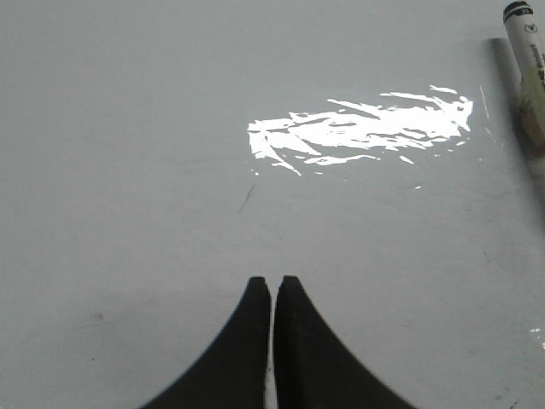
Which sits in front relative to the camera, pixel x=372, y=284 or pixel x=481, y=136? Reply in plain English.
Pixel x=372, y=284 is nearer the lens.

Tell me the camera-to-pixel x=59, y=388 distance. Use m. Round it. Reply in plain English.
The camera is 0.18 m from pixel x=59, y=388.

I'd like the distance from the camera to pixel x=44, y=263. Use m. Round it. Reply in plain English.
Roughly 0.20 m.

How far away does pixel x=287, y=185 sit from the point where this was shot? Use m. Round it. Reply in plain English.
Its depth is about 0.22 m.

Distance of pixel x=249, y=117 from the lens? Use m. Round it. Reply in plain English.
About 0.23 m.

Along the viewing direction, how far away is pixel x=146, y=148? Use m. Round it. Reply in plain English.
I'd estimate 0.22 m.

